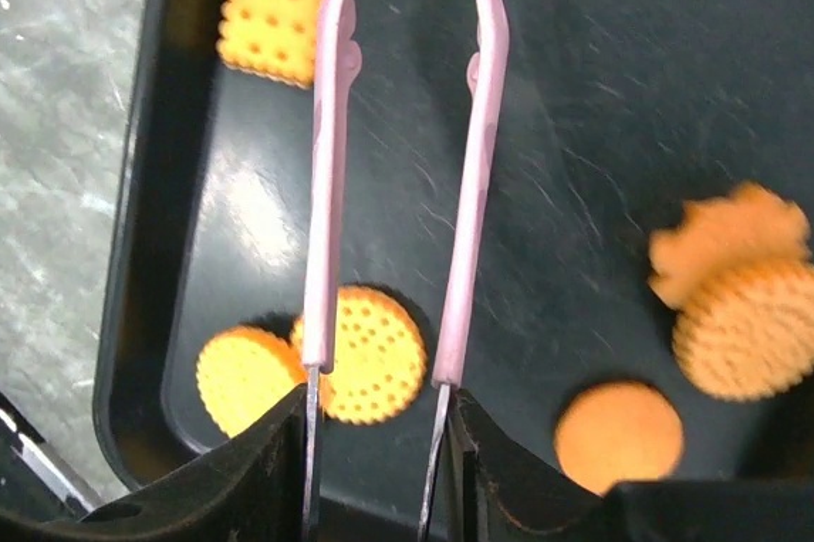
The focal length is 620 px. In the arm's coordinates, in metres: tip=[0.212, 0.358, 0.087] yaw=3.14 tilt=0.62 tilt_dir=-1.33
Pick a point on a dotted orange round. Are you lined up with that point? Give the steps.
Dotted orange round: pixel (370, 355)
Spot straight below the gripper: (425, 326)
Gap right in the picture ≈ -0.018 m
Gap up in the picture ≈ -0.009 m
Picture right, in the arm's axes = (cos(yaw), sin(yaw)) = (cos(3.14), sin(3.14)) = (-1.000, 0.002)
Picture up, in the arm's axes = (-sin(yaw), cos(yaw)) = (-0.002, -1.000)
Move = gap right × picture right + gap up × picture up = -0.018 × (-1.000, 0.002) + (-0.009) × (-0.002, -1.000) = (0.018, 0.009) m
Goal = tip + move = (0.212, 0.358) + (0.018, 0.009) = (0.230, 0.367) m
Distance to move = √(0.018² + 0.009²) = 0.02012 m
Lined up (within 0.02 m)? 0.02012 ≥ 0.02, so no
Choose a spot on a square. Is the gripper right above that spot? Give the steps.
Square: pixel (272, 29)
Spot straight below the gripper: (425, 326)
Gap right in the picture ≈ -0.046 m
Gap up in the picture ≈ 0.095 m
Picture right, in the arm's axes = (cos(yaw), sin(yaw)) = (cos(3.14), sin(3.14)) = (-1.000, 0.002)
Picture up, in the arm's axes = (-sin(yaw), cos(yaw)) = (-0.002, -1.000)
Move = gap right × picture right + gap up × picture up = -0.046 × (-1.000, 0.002) + 0.095 × (-0.002, -1.000) = (0.046, -0.095) m
Goal = tip + move = (0.212, 0.358) + (0.046, -0.095) = (0.258, 0.263) m
Distance to move = √(0.046² + (-0.095)²) = 0.106 m
Lined up (within 0.02 m)? 0.106 ≥ 0.02, so no
